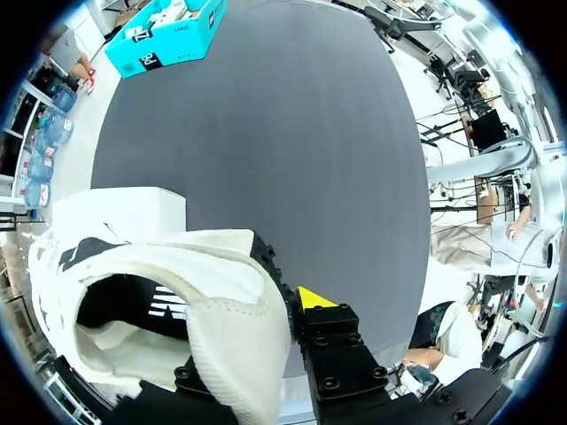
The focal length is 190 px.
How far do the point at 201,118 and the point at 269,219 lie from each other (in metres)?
0.27

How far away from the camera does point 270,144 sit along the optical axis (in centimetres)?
37.4

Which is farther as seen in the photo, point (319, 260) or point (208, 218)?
point (319, 260)

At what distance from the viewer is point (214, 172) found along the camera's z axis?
1.157 feet

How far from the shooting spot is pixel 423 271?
0.46m

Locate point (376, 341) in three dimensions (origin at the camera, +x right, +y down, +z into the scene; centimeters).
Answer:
(28.7, 38.0, 42.5)

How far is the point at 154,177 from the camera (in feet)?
1.07

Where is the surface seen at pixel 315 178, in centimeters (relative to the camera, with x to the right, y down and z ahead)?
(7.2, -8.2, 39.1)

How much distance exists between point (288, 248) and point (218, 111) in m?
0.34

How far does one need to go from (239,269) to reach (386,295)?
19.71 inches

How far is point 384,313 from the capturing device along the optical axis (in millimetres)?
427

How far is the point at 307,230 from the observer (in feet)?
1.27

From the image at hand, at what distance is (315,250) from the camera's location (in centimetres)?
38.9

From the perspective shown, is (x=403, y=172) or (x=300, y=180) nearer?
(x=300, y=180)

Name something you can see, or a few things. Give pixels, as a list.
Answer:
- shoe [204, 292]

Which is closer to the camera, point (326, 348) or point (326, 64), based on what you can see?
point (326, 348)

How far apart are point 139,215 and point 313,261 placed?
1.094 ft

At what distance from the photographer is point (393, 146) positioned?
0.44m
